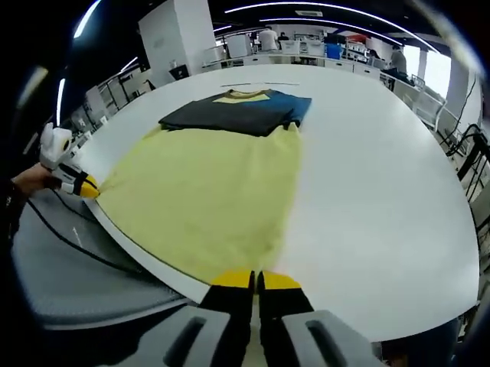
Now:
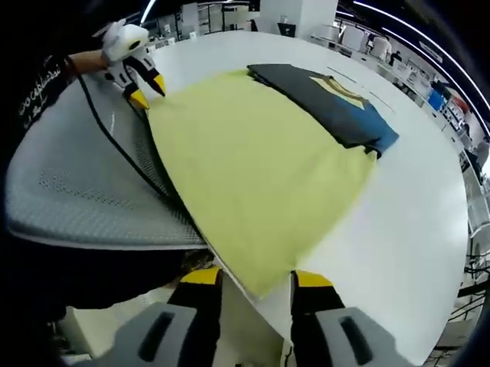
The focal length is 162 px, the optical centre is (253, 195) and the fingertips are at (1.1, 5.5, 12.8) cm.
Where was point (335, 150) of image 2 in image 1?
[258, 143]
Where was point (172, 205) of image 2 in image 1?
[143, 276]
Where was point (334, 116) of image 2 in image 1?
[245, 118]
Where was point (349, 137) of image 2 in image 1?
[264, 126]
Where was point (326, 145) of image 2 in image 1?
[248, 144]
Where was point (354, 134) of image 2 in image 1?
[268, 120]
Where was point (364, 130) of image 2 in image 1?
[275, 112]
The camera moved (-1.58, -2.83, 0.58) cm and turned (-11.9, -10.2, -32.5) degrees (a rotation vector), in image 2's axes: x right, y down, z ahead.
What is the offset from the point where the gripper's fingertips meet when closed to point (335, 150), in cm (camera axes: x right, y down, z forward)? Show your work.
Match in image 1: (258, 143)
Lens distortion: too large to triangulate
Estimated depth ≈ 18.3 cm
Right of the camera ≈ 10.5 cm
Down from the camera ≈ -5.8 cm
From the fingertips = (right, down, depth) - fingertips = (10.5, -5.8, 18.3) - (1.1, 5.5, 12.8) = (9.4, -11.3, 5.5) cm
Would closing now pinch that exact spot? no
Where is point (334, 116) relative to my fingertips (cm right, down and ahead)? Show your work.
Match in image 1: (245, 118)
Lens distortion: too large to triangulate
Estimated depth ≈ 21.1 cm
Right of the camera ≈ 12.9 cm
Down from the camera ≈ -12.5 cm
From the fingertips = (right, down, depth) - fingertips = (12.9, -12.5, 21.1) - (1.1, 5.5, 12.8) = (11.8, -18.0, 8.3) cm
Would closing now pinch that exact spot? no
